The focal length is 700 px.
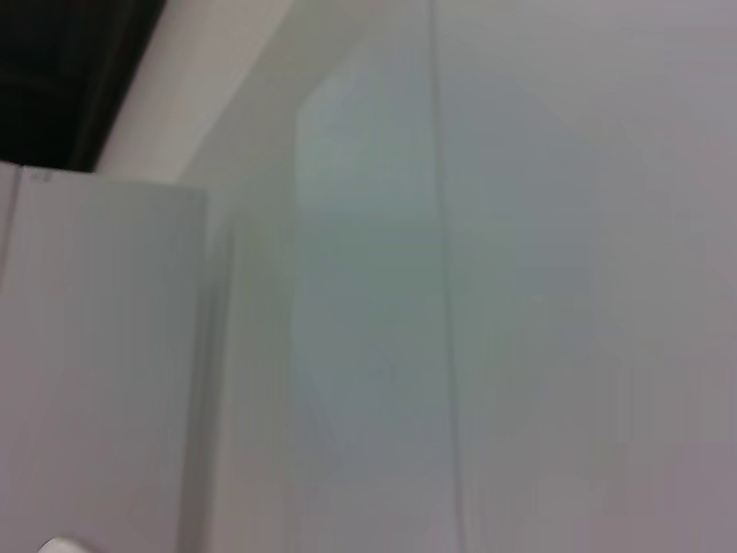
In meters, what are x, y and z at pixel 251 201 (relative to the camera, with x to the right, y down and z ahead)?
(-0.226, -0.141, 1.261)

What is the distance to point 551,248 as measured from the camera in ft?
1.843

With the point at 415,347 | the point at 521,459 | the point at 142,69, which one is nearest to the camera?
the point at 521,459

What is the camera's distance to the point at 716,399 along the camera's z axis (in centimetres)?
43.0

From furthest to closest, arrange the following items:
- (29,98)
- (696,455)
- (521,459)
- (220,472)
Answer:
(29,98) → (220,472) → (521,459) → (696,455)

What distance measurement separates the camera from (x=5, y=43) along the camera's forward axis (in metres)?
3.625

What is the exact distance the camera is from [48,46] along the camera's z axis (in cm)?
364.6

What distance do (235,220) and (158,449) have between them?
447mm

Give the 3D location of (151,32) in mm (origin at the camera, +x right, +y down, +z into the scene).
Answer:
(-874, -957, 2736)

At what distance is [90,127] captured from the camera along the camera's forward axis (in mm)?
3544

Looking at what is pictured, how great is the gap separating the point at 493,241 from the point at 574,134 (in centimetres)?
11.6

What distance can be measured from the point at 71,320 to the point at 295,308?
22.46 inches

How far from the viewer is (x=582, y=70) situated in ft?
1.847

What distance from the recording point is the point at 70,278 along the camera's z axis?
1.354m

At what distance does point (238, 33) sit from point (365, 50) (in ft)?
2.330

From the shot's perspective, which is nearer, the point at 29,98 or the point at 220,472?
the point at 220,472

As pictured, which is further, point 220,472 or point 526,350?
point 220,472

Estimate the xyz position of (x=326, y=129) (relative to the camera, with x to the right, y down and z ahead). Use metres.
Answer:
(-0.071, -0.211, 0.988)

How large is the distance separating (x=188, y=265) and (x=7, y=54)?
9.812 ft

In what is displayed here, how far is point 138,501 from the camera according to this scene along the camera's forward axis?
124.9 centimetres

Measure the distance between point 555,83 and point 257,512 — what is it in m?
0.734

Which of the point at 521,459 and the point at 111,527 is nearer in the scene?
the point at 521,459

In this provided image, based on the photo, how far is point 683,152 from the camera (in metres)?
0.476
